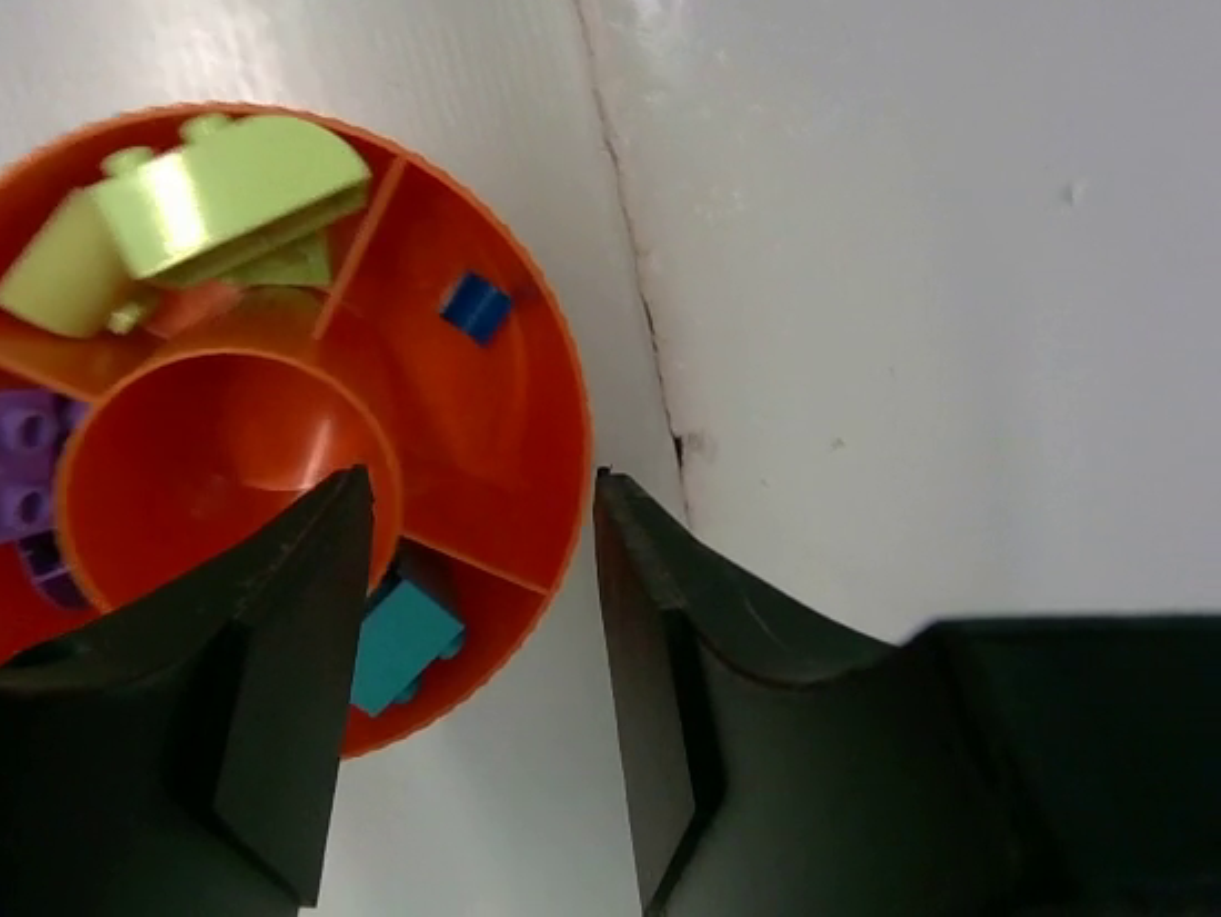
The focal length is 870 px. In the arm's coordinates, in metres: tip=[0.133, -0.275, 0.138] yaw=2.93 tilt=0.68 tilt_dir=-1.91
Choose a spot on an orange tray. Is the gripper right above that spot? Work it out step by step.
Orange tray: at (212, 422)
Spot straight below the gripper: (455, 379)
Offset right in the image: about -0.064 m
Offset up in the image: about -0.007 m
Image right, in the arm's axes = (cos(yaw), sin(yaw)) = (cos(2.93), sin(2.93)) = (-0.978, 0.210)
Image up, in the arm's axes = (-sin(yaw), cos(yaw)) = (-0.210, -0.978)
Move = offset right * image right + offset up * image up = -0.064 * (-0.978, 0.210) + (-0.007) * (-0.210, -0.978) = (0.064, -0.007) m
New position = tip + move = (0.133, -0.275) + (0.064, -0.007) = (0.197, -0.282) m
Length of the move = sqrt(0.064^2 + (-0.007)^2) = 0.064 m
Lined up (within 0.02 m)? 0.064 >= 0.02, so no
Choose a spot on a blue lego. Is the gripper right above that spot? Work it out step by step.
Blue lego: at (478, 305)
Spot straight below the gripper: (455, 379)
Offset right in the image: about 0.007 m
Offset up in the image: about 0.022 m
Image right, in the arm's axes = (cos(yaw), sin(yaw)) = (cos(2.93), sin(2.93)) = (-0.978, 0.210)
Image up, in the arm's axes = (-sin(yaw), cos(yaw)) = (-0.210, -0.978)
Move = offset right * image right + offset up * image up = 0.007 * (-0.978, 0.210) + 0.022 * (-0.210, -0.978) = (-0.011, -0.020) m
New position = tip + move = (0.133, -0.275) + (-0.011, -0.020) = (0.122, -0.295) m
Length of the move = sqrt((-0.011)^2 + (-0.020)^2) = 0.023 m
Lined up (within 0.02 m)? 0.023 >= 0.02, so no
